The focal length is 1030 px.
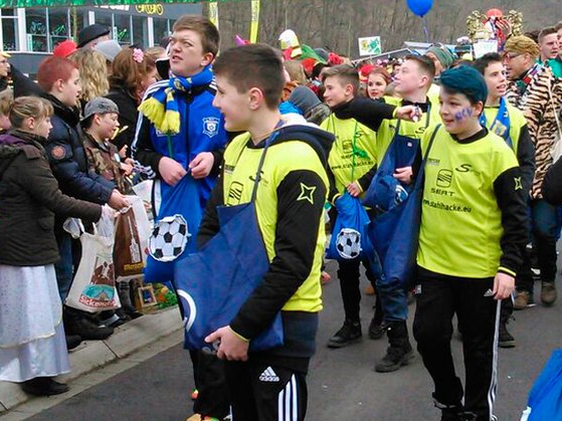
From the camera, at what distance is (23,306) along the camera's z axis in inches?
252

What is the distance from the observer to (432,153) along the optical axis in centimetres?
549

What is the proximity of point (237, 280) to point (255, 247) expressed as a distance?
14 centimetres

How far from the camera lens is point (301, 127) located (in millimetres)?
3907

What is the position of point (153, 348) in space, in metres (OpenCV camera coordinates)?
(-0.99, 1.06, 7.92)

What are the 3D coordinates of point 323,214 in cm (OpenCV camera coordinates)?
(16, 2, 385)

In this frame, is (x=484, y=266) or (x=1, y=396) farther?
(x=1, y=396)

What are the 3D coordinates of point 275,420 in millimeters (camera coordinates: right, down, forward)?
(-19, 782, 3818)

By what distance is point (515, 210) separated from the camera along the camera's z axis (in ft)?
17.5

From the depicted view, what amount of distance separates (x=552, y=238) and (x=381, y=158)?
2123mm

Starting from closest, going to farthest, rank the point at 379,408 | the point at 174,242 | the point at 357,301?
the point at 174,242
the point at 379,408
the point at 357,301

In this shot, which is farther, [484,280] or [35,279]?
[35,279]

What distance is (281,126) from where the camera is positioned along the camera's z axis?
3962mm

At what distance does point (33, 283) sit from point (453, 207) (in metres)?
2.72

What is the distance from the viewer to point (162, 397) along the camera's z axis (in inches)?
261

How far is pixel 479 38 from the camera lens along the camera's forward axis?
22508 mm

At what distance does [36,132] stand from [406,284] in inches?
102

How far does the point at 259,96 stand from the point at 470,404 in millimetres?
2359

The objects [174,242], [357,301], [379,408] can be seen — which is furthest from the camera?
[357,301]

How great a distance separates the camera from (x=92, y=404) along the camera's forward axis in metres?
6.48

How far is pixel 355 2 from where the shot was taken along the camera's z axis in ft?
131

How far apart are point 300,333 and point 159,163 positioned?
2.05 meters
